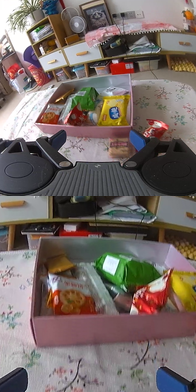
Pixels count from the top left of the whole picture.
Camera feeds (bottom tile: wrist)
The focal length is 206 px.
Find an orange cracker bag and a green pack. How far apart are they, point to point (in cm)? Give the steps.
Orange cracker bag: pixel (70, 300), depth: about 20.9 cm
Green pack: pixel (126, 270), depth: about 24.0 cm
Offset across the image: about 7.6 cm
Depth offset = 24.0 - 20.9 = 3.1 cm
Distance = sqrt(offset across the image^2 + depth offset^2) = sqrt(7.6^2 + 3.1^2) = 8.2 cm
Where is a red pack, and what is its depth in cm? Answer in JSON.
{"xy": [151, 298], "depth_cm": 20.1}
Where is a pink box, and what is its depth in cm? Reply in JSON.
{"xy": [121, 328], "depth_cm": 21.6}
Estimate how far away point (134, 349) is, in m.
0.231
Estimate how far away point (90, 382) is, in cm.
19.5
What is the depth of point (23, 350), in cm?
21.4
